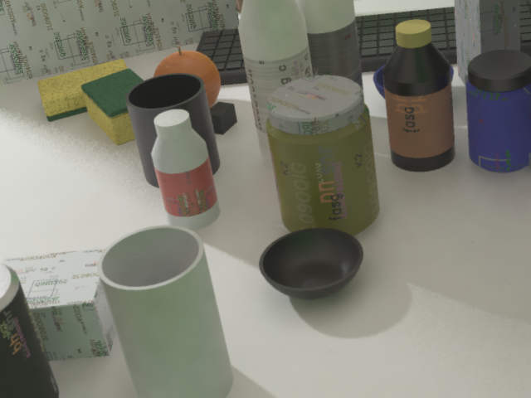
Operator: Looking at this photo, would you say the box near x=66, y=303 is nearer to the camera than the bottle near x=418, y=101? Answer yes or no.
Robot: Yes
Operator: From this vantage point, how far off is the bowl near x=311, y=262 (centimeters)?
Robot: Roughly 78.8 centimeters
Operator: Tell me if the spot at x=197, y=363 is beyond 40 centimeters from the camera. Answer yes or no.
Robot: Yes
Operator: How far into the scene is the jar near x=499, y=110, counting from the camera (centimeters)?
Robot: Roughly 82.4 centimeters
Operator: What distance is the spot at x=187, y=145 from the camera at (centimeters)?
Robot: Roughly 82.6 centimeters
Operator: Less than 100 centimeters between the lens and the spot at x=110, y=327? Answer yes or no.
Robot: Yes
